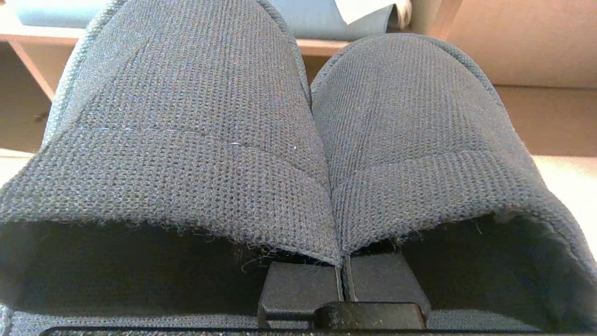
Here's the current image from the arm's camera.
Taking depth into account, the spot at column 59, row 59 and the spot at column 423, row 27 are 75.6 centimeters apart.
The depth of the spot at column 59, row 59 is 64.5 centimeters.
In this image, the depth of the spot at column 423, row 27 is roughly 55.2 centimeters.
